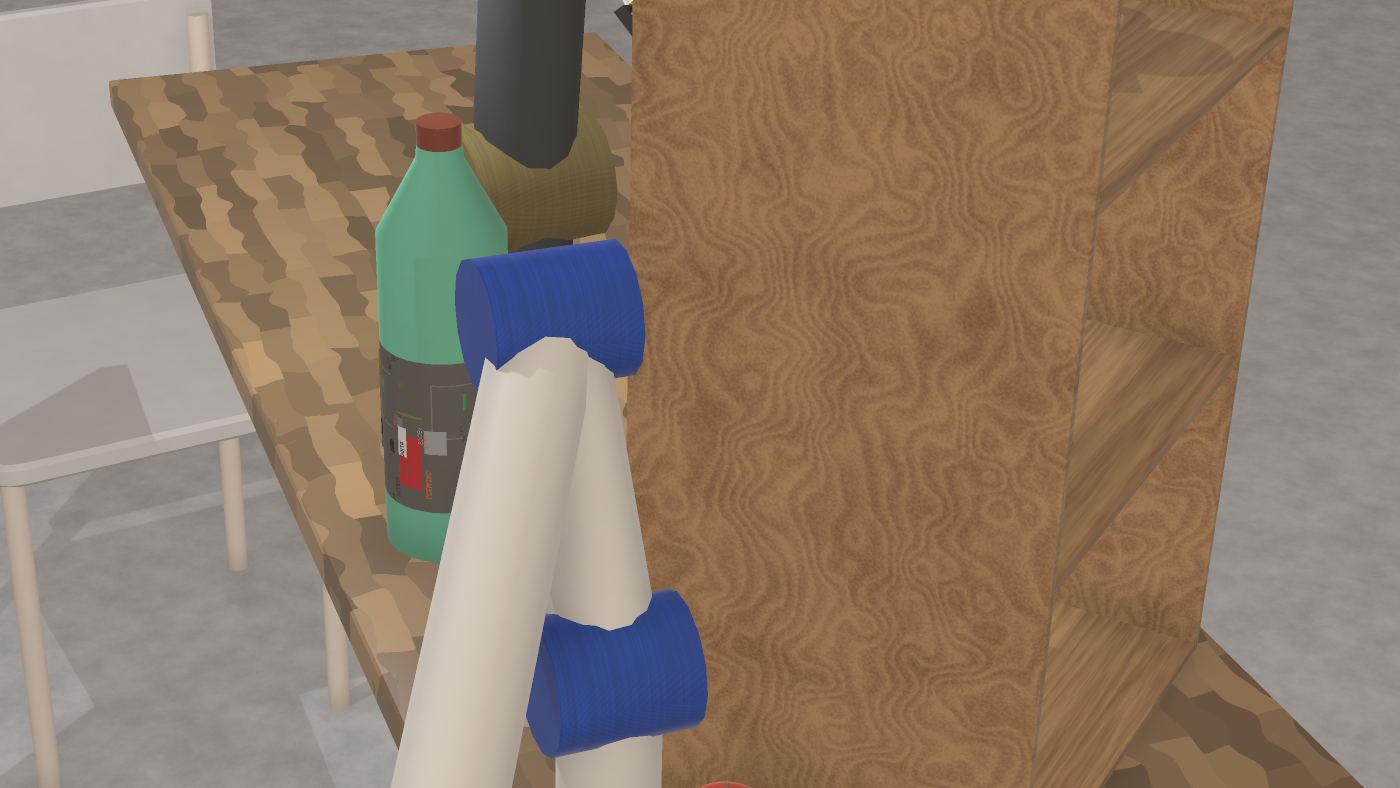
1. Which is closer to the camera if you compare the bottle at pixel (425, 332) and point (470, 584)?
point (470, 584)
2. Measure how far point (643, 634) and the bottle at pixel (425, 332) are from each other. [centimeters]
46
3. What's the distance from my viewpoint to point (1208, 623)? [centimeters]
328
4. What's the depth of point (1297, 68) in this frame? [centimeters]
533
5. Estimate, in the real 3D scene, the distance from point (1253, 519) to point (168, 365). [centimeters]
164
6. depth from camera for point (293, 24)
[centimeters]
542
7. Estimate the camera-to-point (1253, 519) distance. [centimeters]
354
